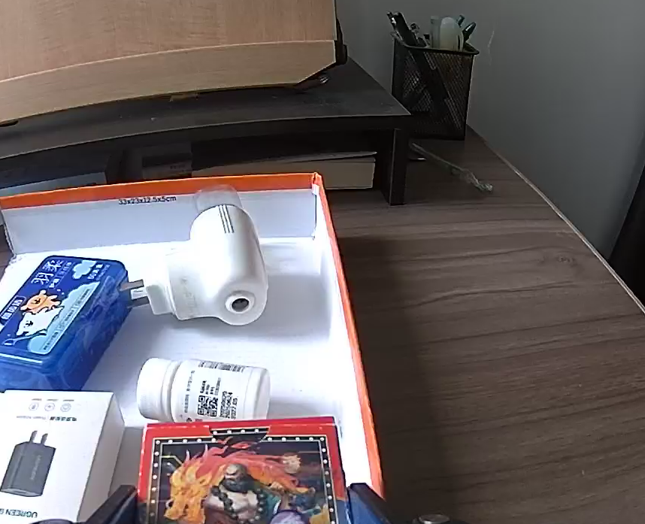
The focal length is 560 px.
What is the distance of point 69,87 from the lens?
0.394m

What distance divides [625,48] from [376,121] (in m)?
0.482

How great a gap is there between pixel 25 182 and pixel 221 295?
0.252m

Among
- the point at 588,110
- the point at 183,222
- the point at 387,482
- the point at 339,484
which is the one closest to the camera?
the point at 339,484

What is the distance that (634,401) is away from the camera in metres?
0.285

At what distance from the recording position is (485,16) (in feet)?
1.942

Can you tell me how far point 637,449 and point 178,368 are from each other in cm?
24.5

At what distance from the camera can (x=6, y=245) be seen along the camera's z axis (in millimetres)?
392

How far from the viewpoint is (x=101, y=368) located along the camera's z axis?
0.932ft

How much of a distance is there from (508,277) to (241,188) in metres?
0.191

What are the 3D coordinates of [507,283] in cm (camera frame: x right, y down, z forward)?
(12.7, 1.1, 37.1)

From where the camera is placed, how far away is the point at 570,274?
386 millimetres

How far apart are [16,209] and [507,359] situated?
0.341 metres

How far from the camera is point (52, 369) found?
247 millimetres

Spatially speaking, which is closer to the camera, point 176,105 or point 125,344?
point 125,344

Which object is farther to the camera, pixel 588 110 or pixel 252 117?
pixel 588 110

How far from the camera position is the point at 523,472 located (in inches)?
9.64

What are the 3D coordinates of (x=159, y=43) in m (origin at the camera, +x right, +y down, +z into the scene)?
(-0.122, -0.179, 0.410)

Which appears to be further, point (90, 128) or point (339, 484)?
point (90, 128)

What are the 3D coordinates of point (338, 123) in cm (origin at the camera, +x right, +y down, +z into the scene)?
(1.3, -10.1, 40.1)

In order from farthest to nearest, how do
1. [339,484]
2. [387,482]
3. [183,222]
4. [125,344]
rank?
[183,222], [125,344], [387,482], [339,484]

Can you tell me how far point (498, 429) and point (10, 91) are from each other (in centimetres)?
41.7

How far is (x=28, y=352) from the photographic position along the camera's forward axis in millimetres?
248
